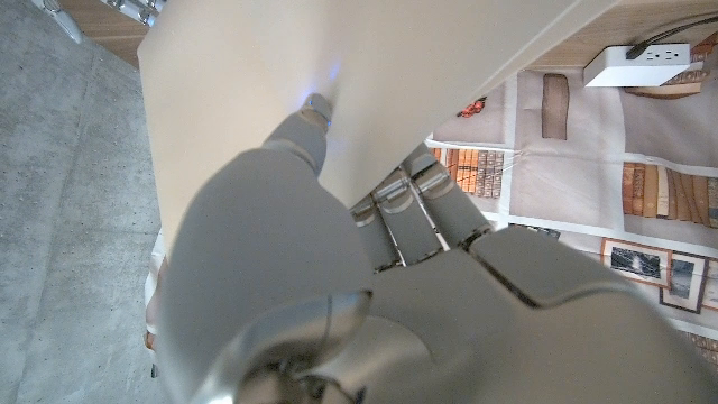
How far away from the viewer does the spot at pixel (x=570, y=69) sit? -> approx. 59.6 centimetres
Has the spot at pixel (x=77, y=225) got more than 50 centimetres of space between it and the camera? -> yep
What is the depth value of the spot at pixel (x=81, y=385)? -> approx. 77.7 centimetres
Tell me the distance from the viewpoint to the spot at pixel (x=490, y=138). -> approx. 61.3 centimetres
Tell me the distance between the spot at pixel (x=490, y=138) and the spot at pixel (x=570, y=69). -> approx. 23.5 centimetres
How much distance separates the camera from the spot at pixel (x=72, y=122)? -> approx. 70.6 centimetres
